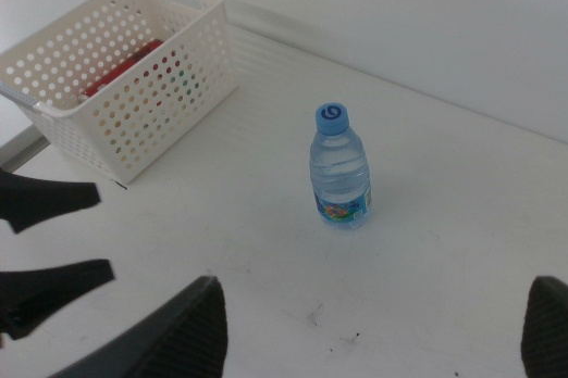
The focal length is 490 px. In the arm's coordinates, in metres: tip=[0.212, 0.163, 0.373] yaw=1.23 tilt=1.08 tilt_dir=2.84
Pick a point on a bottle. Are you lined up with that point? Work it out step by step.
Bottle: pixel (340, 172)
Where the gripper would land if it went straight down: below the image
Offset right in the image ≈ -0.033 m
Offset up in the image ≈ 0.288 m
Image right, in the arm's axes = (cos(yaw), sin(yaw)) = (cos(1.23), sin(1.23)) = (0.334, 0.942)
Image up, in the arm's axes = (-sin(yaw), cos(yaw)) = (-0.942, 0.334)
Move = offset right * image right + offset up * image up = -0.033 * (0.334, 0.942) + 0.288 * (-0.942, 0.334) = (-0.282, 0.065) m
Target = tip + move = (0.212, 0.163) + (-0.282, 0.065) = (-0.070, 0.228) m
Length of the move = sqrt((-0.282)^2 + 0.065^2) = 0.289 m
Lined up (within 0.02 m)? 0.289 >= 0.02, so no
